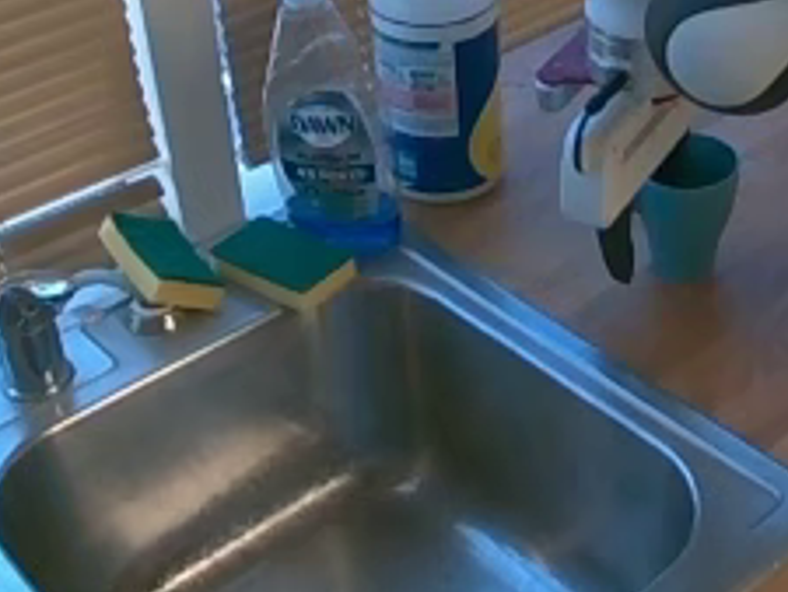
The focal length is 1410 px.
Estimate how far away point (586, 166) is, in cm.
95.0
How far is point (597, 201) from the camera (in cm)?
95.8
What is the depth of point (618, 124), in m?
0.947
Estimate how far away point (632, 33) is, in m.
0.941
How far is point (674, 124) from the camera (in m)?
1.037
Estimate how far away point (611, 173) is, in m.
0.954
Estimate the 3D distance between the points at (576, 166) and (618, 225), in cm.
8.6
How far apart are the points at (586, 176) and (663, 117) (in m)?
0.092
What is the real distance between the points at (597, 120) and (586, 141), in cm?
1.7
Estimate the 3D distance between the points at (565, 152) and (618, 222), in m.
0.090
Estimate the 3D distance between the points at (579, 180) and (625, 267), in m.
0.124
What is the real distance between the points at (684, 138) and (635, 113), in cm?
13.2
